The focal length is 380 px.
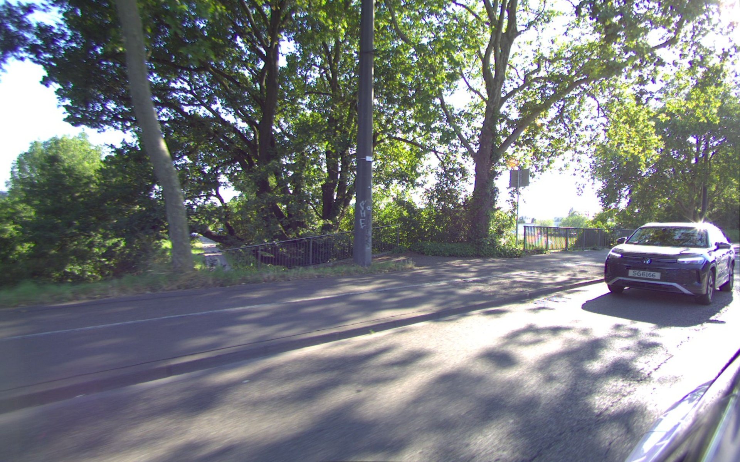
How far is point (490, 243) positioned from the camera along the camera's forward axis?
14.7 metres

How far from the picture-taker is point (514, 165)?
61.4 ft

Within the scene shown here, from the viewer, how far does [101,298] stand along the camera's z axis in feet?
19.4

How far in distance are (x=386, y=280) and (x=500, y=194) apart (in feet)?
38.0

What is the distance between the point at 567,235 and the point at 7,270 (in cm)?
2166

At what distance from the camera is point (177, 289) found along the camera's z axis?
260 inches

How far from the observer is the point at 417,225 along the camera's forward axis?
17.7 meters

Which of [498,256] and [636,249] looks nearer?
[636,249]

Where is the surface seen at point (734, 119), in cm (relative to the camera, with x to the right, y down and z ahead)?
(3137, -876, 3253)

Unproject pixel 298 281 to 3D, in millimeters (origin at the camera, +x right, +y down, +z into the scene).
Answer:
(-1374, 1093, 7917)

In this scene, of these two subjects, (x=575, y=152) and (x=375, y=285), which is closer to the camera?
(x=375, y=285)

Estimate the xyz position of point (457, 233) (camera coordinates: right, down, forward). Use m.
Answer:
(4.03, 0.28, 16.69)

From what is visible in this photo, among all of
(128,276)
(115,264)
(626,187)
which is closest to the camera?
(128,276)

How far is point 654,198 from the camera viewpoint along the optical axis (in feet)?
119

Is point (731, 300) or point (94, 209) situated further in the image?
point (94, 209)

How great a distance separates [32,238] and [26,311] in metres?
9.91

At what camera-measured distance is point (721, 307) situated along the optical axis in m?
7.23

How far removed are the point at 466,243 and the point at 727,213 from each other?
5809 cm

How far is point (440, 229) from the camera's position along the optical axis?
17.5 m

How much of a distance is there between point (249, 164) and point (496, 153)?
34.1 ft

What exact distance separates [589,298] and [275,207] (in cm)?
1480

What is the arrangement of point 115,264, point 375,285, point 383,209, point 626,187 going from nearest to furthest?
point 375,285 < point 115,264 < point 383,209 < point 626,187

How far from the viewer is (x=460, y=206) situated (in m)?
18.9
